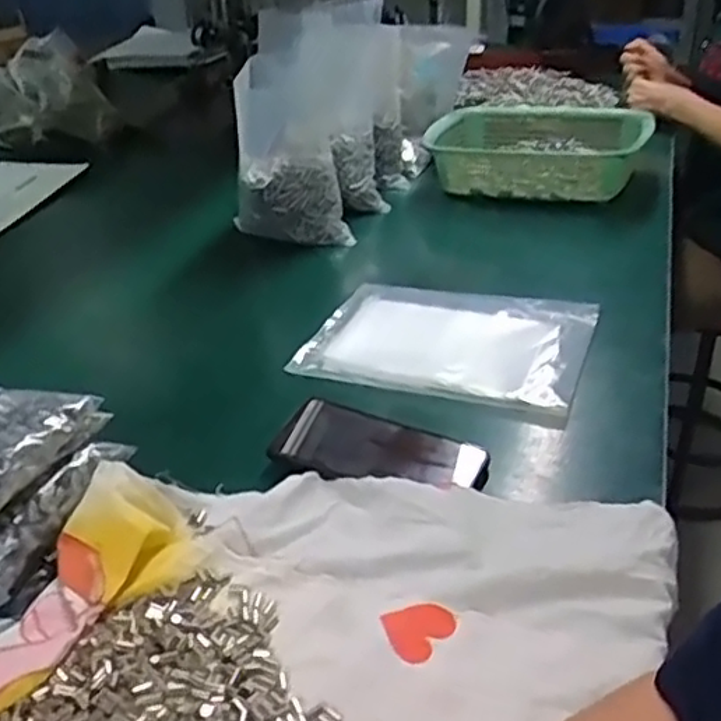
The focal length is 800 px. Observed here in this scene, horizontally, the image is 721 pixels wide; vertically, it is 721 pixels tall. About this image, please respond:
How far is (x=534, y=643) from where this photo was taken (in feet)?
1.556

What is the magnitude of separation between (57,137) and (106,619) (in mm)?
1076

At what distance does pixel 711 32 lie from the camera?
1.166 meters

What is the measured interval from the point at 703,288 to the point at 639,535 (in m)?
0.852

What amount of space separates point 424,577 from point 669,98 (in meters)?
0.956

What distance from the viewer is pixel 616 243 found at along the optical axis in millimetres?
1071

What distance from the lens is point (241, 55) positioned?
1639 mm

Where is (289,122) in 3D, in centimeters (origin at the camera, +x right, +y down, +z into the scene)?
(-8.8, -29.8, 101.2)

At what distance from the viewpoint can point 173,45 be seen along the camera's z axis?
2.017 meters

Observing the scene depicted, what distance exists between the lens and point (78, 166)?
1296 millimetres

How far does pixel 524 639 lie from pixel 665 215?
0.763 m

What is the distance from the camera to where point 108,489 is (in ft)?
1.760

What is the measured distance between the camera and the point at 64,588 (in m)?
0.497

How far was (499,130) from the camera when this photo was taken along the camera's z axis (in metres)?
1.198

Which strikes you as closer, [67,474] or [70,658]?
[70,658]

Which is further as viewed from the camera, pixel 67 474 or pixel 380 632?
pixel 67 474

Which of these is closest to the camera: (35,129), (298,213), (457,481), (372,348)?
(457,481)

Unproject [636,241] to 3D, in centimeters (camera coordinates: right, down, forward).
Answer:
(36.7, -15.9, 106.4)

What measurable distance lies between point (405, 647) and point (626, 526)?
18.4 cm

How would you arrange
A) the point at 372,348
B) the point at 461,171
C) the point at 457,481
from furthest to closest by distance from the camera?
1. the point at 461,171
2. the point at 372,348
3. the point at 457,481

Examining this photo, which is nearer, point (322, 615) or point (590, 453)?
point (322, 615)

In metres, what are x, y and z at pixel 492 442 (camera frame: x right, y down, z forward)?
(0.105, 0.065, 0.637)

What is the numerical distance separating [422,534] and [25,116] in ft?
3.740
